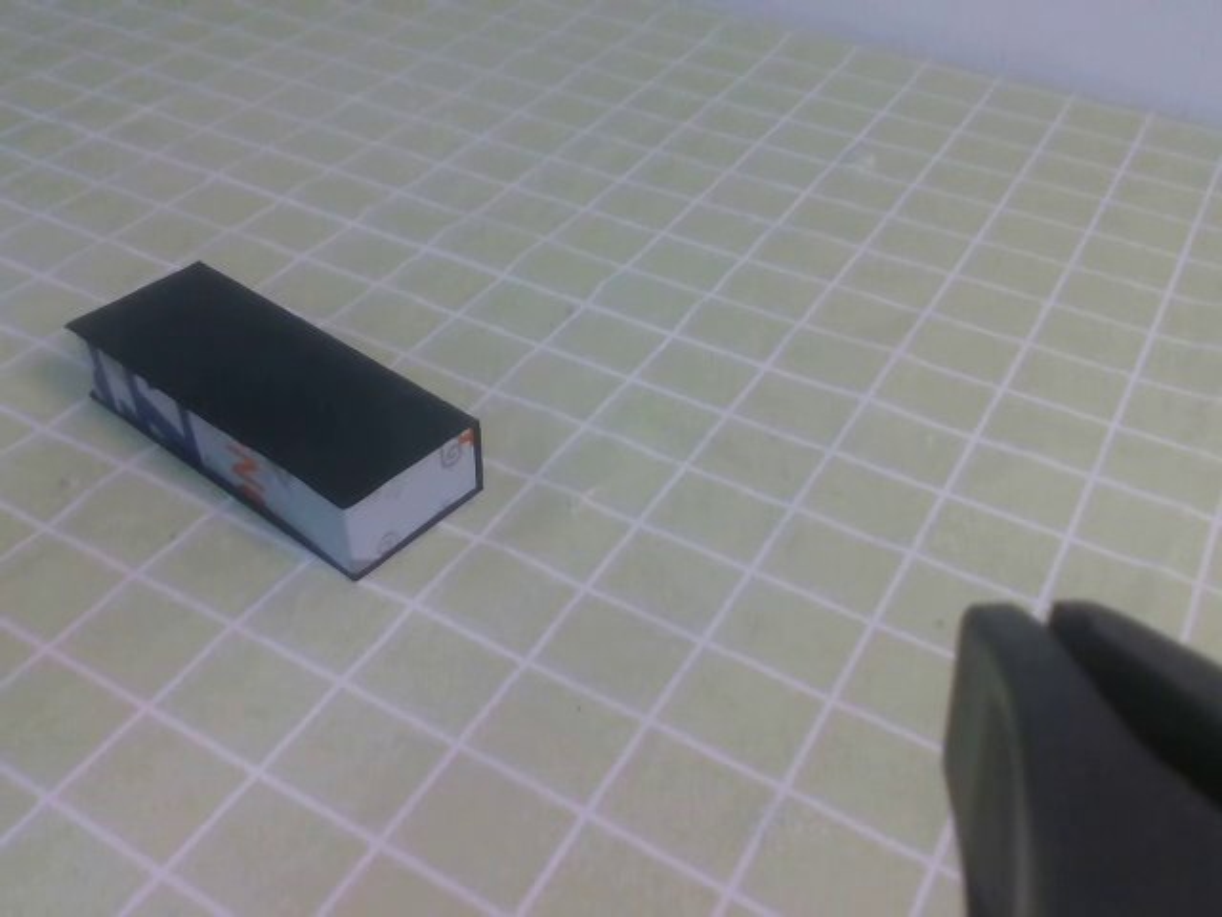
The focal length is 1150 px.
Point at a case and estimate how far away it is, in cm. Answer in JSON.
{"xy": [268, 392], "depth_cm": 45.3}
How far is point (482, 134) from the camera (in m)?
0.749
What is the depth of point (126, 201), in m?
0.676
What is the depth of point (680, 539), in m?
0.466
